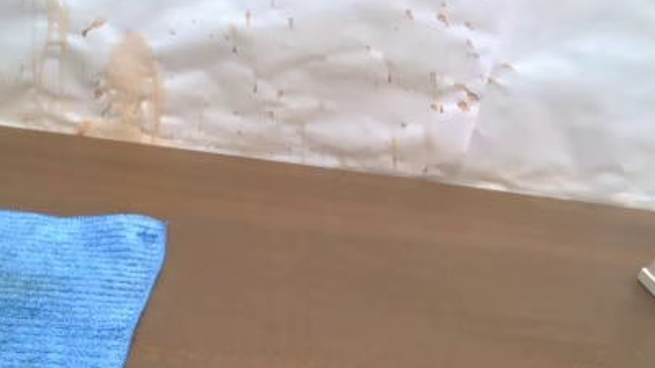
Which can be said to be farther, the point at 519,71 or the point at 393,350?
the point at 519,71

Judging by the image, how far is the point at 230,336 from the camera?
13.70 inches

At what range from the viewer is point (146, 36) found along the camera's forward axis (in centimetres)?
56.3

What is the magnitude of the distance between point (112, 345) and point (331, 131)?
1.234 ft

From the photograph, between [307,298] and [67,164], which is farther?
[67,164]

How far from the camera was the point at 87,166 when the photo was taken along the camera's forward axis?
0.528m

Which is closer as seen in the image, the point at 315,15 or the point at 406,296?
the point at 406,296

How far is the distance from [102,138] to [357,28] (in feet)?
1.015

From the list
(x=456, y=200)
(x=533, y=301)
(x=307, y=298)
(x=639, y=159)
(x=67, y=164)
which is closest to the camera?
(x=307, y=298)

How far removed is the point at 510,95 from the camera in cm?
63.4

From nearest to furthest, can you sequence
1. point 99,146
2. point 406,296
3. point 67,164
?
1. point 406,296
2. point 67,164
3. point 99,146

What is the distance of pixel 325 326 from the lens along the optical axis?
377 millimetres

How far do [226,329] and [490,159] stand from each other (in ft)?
1.408

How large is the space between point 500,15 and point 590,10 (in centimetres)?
10.2

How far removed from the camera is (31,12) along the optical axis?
53.8 cm

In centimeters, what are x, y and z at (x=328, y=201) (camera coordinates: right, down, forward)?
(0.0, 2.0, 55.8)

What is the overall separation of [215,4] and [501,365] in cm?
43.8

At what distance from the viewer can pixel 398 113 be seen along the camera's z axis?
627mm

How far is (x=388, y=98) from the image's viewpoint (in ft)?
2.028

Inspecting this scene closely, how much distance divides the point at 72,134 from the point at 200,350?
366 mm

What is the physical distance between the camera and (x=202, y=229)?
463 mm

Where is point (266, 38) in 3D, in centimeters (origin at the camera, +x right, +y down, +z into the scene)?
(-6.7, -15.5, 57.9)

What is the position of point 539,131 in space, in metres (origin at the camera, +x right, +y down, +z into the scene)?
(0.254, -0.062, 0.658)
